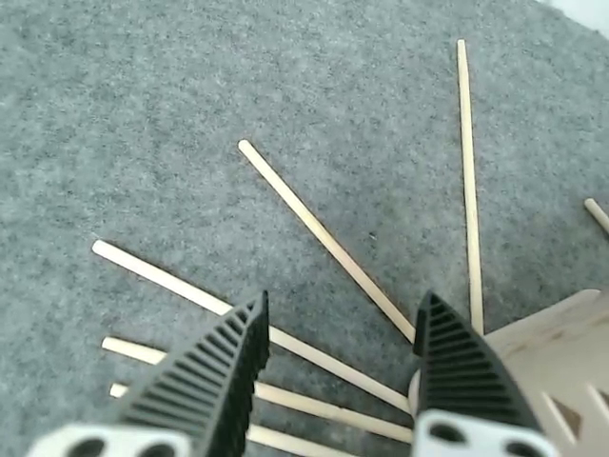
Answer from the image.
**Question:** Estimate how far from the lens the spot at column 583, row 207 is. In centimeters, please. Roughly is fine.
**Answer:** 28

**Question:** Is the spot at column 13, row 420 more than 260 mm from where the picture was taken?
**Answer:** no

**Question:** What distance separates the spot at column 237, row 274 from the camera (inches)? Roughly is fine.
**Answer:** 9

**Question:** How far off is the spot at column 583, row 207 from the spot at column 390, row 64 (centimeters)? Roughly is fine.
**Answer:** 16

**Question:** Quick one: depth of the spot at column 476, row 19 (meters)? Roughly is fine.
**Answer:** 0.32

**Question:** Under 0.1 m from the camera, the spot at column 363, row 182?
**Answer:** no

